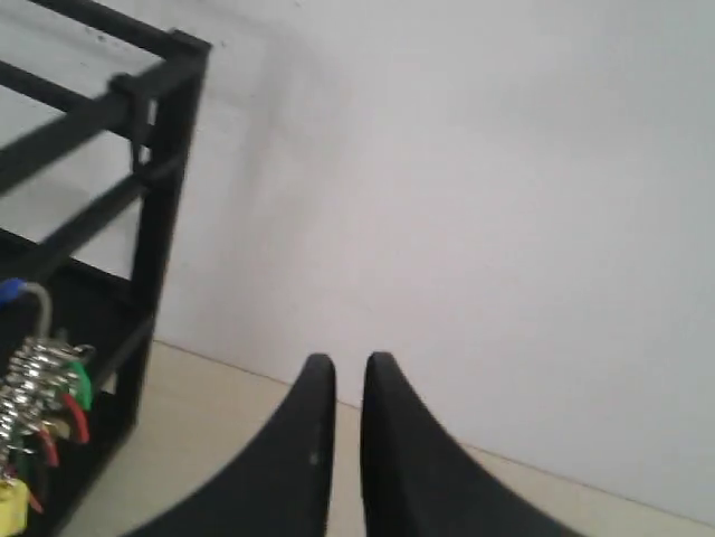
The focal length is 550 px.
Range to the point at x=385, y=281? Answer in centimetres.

I'd say 50.2 centimetres.

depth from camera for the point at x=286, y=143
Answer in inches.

That's 16.9 inches.

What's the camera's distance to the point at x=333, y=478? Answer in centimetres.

Roughly 7.1 centimetres.

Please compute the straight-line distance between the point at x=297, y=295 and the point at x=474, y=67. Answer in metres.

Roughly 0.269 metres.

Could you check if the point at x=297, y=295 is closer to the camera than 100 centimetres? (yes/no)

yes

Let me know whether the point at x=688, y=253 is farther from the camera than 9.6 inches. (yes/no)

yes

